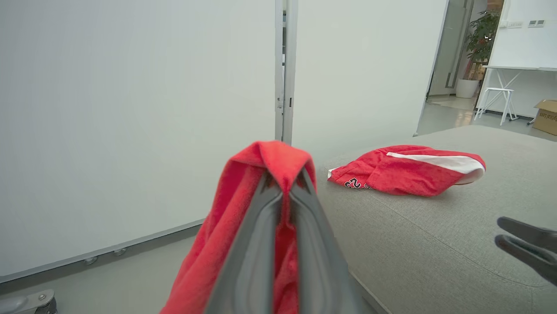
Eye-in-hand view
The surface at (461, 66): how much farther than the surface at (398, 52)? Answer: Roughly 3197 mm.
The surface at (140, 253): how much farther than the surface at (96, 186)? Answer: Roughly 136 mm.
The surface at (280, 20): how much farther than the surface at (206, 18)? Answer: Roughly 106 mm.
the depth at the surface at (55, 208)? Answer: Roughly 544 mm.
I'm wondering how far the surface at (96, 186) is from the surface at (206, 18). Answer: Roughly 564 mm.
